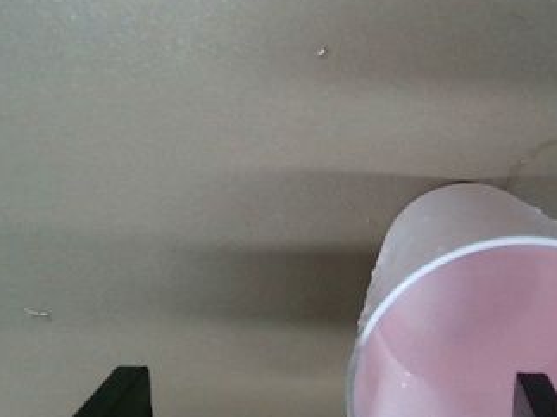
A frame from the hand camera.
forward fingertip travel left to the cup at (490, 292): 71mm
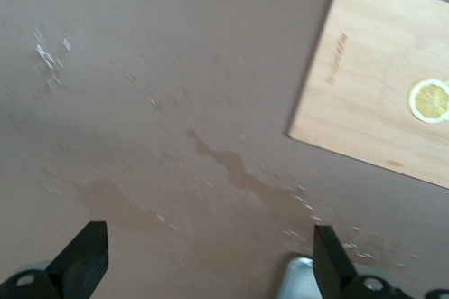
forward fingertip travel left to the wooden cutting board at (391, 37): 320mm
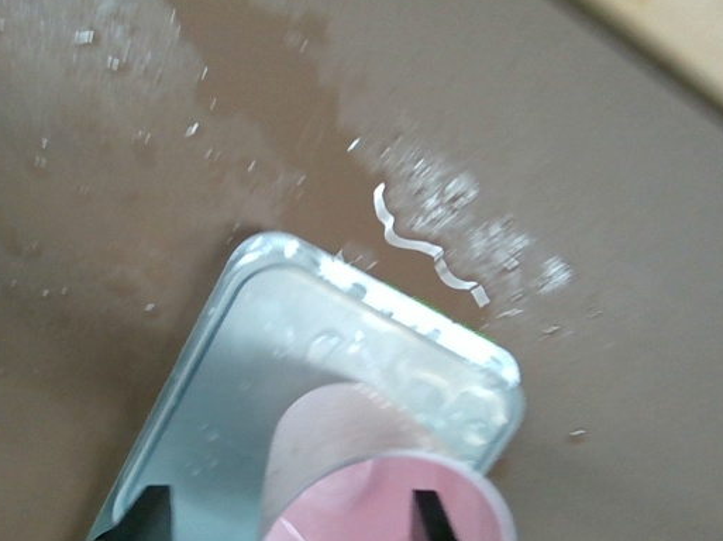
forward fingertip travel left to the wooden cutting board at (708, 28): 93mm
